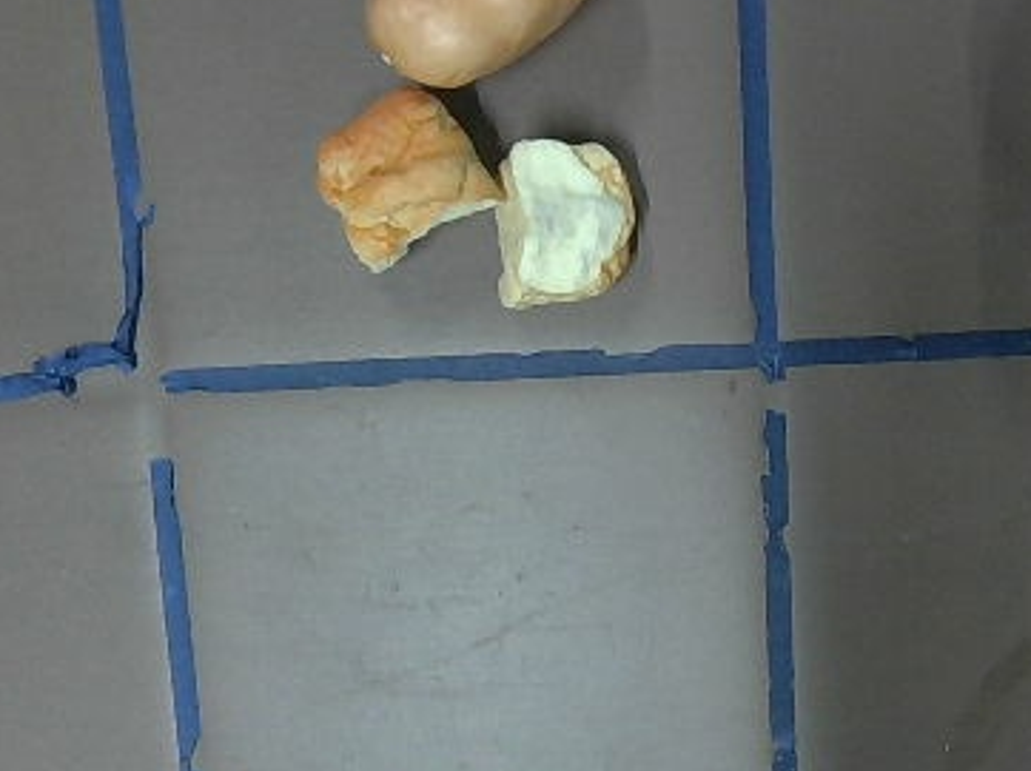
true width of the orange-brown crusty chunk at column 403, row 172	52 millimetres
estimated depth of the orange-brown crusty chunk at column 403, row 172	454 millimetres
